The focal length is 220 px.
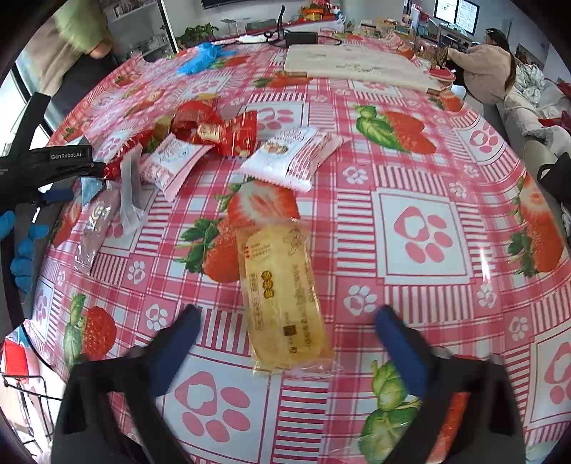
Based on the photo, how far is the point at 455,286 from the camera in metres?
0.113

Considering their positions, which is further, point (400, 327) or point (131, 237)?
point (131, 237)

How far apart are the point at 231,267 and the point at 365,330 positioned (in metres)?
0.089

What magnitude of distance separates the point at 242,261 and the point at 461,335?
5.76 inches

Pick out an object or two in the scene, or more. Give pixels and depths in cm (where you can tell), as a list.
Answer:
- yellow cake packet (280,296): 10.9 cm
- person (482,68)
- pale board (357,64): 24.4 cm

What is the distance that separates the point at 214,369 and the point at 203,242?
0.083 meters

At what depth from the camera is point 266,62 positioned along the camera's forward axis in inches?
11.16

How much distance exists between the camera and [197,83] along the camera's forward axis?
0.887 ft

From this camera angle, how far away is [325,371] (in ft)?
0.336

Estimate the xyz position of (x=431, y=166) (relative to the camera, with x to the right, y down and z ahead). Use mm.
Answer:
(129, -70, 158)

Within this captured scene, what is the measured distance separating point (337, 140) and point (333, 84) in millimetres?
147

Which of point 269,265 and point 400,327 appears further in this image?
point 269,265

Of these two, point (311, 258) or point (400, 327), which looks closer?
point (400, 327)

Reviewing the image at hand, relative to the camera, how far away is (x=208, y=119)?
0.537ft

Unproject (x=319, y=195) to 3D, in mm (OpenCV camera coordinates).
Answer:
(23, -35, 152)

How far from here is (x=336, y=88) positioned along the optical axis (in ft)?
0.741

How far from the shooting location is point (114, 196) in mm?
162

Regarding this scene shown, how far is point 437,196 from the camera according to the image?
0.145 meters
